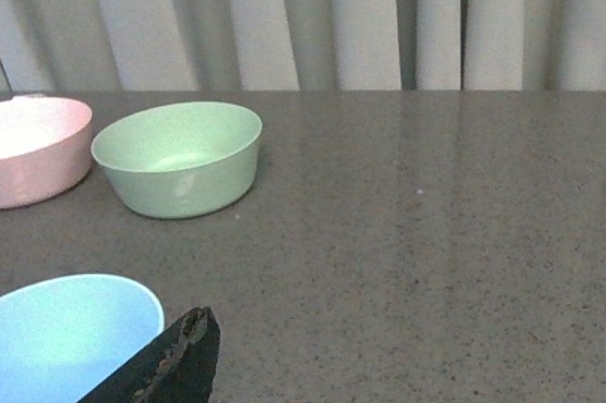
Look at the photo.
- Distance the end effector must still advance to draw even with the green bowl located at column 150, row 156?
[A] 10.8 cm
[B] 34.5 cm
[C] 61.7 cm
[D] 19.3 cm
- B
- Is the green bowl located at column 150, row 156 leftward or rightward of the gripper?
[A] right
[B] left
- B
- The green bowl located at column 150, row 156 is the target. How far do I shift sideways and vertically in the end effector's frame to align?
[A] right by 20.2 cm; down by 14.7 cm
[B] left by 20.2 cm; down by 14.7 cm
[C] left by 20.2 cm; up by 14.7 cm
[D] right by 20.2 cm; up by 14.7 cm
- B
